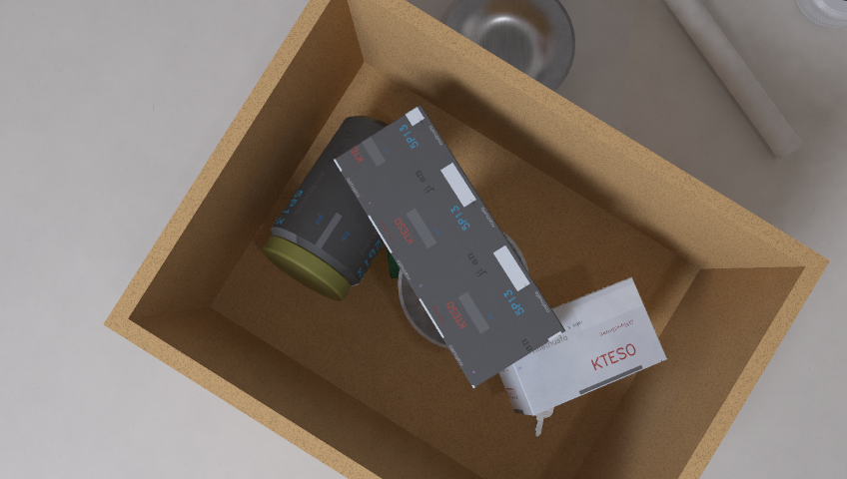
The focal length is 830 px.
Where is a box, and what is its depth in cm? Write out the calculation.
Position in the image: (448, 246)
Edges: (377, 132), (519, 359)
Size in the image = √((519 − 377)² + (359 − 132)²) = 268 px
Actual size ≈ 19.0 cm
Distance from the camera = focal length × actual size / size in the image = 830 × 19.0 / 268 = 58.8 cm
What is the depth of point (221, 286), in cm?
78.1
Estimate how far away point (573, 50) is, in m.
0.76
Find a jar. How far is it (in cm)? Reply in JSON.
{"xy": [327, 223], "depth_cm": 66.7}
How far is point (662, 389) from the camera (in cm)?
69.1
